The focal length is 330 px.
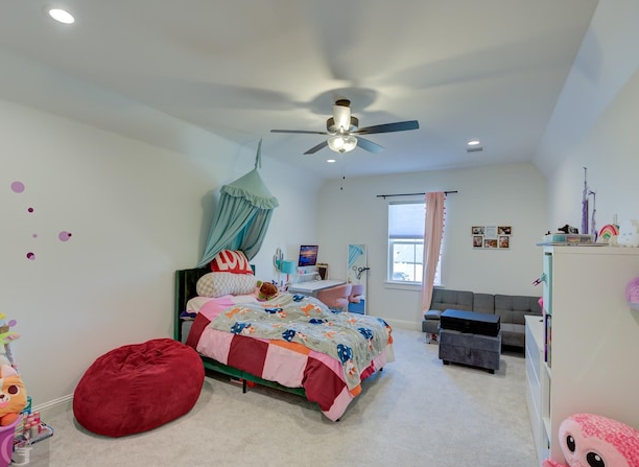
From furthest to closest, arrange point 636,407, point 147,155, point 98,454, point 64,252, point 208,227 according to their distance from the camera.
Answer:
point 208,227
point 147,155
point 64,252
point 98,454
point 636,407

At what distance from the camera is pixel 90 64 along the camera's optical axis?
7.99 ft

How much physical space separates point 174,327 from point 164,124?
2.26 metres

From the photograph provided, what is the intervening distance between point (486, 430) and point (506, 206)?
3535 millimetres

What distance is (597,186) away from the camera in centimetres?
256

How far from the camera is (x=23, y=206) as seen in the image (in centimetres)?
262

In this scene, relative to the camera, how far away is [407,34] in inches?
79.0

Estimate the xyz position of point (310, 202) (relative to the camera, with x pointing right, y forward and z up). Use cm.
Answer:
(-17, 639, 61)

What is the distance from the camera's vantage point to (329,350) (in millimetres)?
2770

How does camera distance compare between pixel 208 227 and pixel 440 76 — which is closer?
pixel 440 76

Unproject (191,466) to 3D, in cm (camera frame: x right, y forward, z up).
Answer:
(-84, 214, -153)

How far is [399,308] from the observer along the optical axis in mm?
5809

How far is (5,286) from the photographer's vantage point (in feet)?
8.21

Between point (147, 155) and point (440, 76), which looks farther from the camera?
point (147, 155)

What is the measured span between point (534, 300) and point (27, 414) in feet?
18.8

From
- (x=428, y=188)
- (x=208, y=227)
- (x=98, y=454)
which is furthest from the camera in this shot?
(x=428, y=188)

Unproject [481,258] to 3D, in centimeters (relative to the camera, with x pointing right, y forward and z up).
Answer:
(259, 520, -40)

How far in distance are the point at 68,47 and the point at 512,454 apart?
164 inches

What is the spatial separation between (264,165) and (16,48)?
2970mm

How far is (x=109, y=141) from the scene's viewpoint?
319cm

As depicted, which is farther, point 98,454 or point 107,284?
point 107,284

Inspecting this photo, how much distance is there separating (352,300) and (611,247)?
14.0 feet

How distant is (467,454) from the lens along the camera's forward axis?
229 cm
